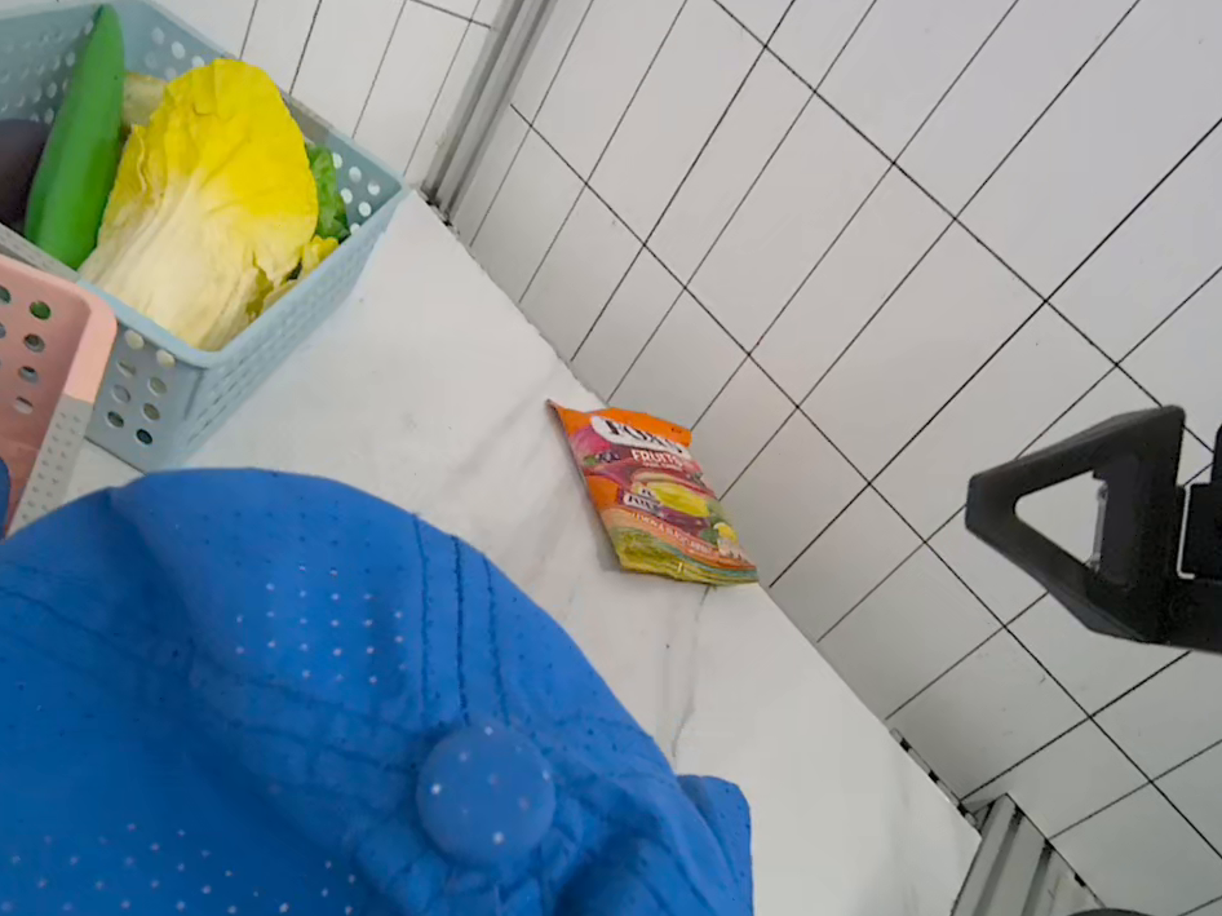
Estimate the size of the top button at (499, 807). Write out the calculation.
True span ≈ 1.5 cm
Edge pixels: (429, 753), (541, 839)
Span in the image = sqrt((541 - 429)^2 + (839 - 753)^2) = 141 px
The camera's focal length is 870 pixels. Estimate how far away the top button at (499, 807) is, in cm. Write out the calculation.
Depth = focal length * true span / span in the image = 870 * 1.5 / 141 = 9.3 cm
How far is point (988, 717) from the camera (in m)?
0.653
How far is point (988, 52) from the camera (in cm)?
56.5
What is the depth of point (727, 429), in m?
0.727
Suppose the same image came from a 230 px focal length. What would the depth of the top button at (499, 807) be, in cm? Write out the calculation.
Depth = focal length * true span / span in the image = 230 * 1.5 / 141 = 2.4 cm
